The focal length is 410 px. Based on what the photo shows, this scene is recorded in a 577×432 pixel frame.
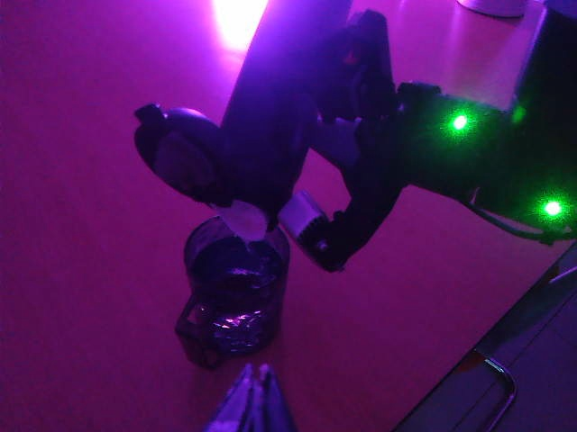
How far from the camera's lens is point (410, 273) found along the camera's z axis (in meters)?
0.413

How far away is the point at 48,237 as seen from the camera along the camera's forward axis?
16.24 inches

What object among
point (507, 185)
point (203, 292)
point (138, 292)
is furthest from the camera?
point (138, 292)

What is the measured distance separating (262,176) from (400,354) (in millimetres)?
211

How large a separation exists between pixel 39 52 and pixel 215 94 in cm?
31.4

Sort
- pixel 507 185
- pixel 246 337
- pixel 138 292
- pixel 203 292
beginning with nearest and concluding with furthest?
pixel 507 185
pixel 203 292
pixel 246 337
pixel 138 292

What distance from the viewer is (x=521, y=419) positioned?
105.2 centimetres

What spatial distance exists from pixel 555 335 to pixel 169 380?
1.286 m

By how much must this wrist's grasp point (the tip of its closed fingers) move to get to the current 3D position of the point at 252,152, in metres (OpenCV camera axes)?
(-0.015, -0.075, 0.137)

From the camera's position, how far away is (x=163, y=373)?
327mm

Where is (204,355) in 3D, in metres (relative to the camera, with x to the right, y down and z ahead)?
(-0.066, 0.099, 0.293)

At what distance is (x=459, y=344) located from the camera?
1.187ft

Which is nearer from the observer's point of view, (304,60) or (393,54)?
(304,60)

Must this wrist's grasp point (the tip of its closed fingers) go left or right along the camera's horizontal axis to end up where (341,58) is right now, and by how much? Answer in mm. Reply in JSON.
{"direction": "right", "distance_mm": 33}

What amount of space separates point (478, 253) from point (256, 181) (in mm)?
302

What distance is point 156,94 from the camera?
24.17 inches

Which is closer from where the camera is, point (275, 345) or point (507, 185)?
point (507, 185)

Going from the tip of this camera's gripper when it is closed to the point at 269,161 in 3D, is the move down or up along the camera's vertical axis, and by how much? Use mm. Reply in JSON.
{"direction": "up", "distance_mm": 70}

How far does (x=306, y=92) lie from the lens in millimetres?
227

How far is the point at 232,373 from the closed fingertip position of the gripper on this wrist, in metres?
0.254

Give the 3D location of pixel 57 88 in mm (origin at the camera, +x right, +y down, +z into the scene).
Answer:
(-350, -189, 603)

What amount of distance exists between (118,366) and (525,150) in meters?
0.320

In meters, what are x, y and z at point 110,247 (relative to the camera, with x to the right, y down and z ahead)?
(-0.185, 0.030, 0.410)

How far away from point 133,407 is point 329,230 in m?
0.202

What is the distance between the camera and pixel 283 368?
33.6cm

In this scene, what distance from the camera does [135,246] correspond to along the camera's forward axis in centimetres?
41.3
